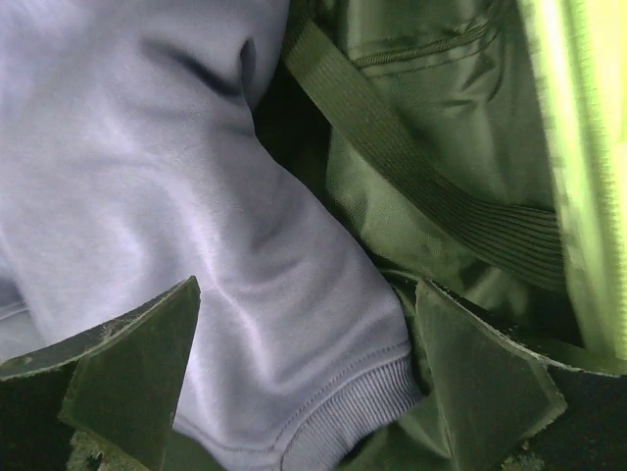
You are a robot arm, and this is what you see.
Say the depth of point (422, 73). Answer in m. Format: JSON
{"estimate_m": 0.166}
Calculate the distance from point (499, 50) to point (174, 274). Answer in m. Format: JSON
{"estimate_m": 0.169}
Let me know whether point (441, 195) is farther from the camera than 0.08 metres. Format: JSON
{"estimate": true}
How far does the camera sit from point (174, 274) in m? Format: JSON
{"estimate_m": 0.184}
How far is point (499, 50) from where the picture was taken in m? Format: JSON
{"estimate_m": 0.147}
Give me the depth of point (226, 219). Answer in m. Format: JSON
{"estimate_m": 0.162}
